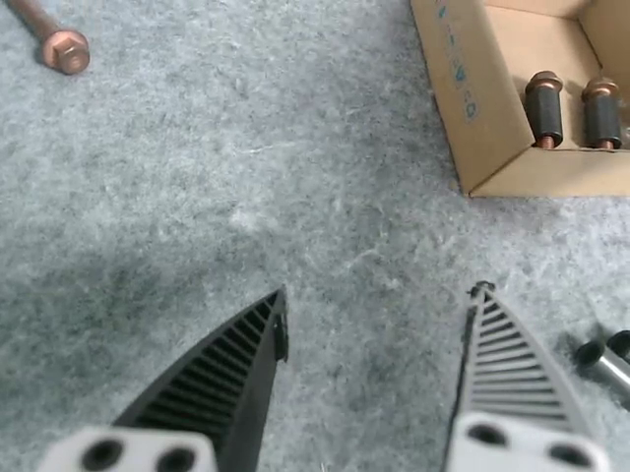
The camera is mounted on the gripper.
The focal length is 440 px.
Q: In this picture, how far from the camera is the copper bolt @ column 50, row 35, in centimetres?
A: Depth: 19.3 centimetres.
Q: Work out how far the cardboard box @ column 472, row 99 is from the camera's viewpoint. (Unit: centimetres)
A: I'd estimate 23.2 centimetres.
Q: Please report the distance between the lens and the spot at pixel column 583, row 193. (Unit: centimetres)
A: Maybe 26.2 centimetres.
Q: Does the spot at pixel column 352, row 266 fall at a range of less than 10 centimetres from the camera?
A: no
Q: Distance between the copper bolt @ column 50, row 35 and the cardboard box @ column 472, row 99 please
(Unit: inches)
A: Approximately 7.9 inches.
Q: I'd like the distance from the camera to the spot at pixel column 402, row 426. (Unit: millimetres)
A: Around 185 millimetres.
